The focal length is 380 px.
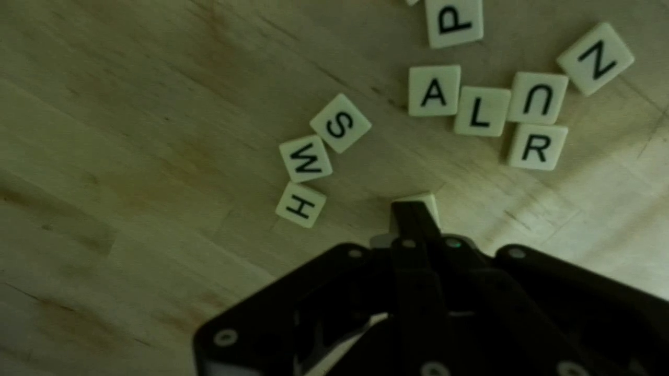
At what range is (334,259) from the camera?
117mm

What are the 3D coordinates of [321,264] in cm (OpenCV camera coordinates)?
(-0.5, 2.2, 11.5)

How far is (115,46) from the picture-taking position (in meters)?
0.155

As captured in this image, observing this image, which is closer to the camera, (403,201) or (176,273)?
(403,201)

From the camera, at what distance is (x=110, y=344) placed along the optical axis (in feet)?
0.783

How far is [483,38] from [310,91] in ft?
0.222

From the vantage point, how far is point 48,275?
21.7cm

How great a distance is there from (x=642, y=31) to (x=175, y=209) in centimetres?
20.4

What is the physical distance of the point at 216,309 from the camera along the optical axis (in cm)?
21.7

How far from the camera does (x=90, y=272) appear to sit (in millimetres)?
213

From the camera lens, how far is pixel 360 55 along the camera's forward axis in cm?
14.7

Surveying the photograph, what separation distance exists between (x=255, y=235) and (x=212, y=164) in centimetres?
4.1

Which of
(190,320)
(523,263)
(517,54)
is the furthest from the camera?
(190,320)

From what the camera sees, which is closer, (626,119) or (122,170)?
(626,119)

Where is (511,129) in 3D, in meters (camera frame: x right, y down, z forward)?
(0.070, -0.024, 0.155)

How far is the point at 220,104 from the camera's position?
0.531 ft

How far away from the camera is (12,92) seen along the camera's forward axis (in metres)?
0.168

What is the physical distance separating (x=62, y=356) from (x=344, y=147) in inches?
9.32

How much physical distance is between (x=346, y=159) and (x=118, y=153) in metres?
0.105

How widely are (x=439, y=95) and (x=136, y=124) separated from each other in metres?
0.130

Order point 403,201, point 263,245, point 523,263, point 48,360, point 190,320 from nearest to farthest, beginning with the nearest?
point 523,263 → point 403,201 → point 263,245 → point 190,320 → point 48,360

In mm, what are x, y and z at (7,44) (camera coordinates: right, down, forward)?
(-136, -60, 159)

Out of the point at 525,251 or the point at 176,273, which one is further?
the point at 176,273
